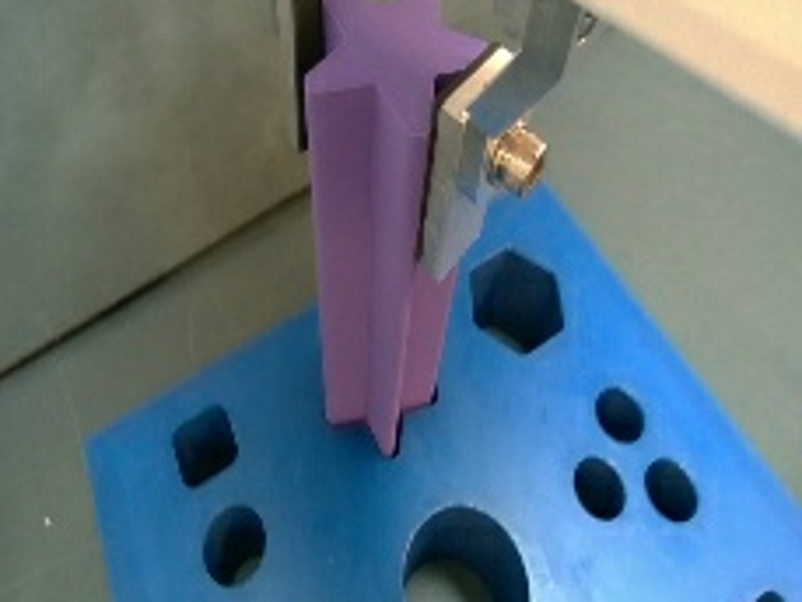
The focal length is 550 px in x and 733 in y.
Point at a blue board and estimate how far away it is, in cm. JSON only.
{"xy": [642, 568], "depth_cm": 19.1}
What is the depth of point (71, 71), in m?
0.285
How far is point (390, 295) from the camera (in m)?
0.155
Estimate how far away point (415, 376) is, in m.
0.199
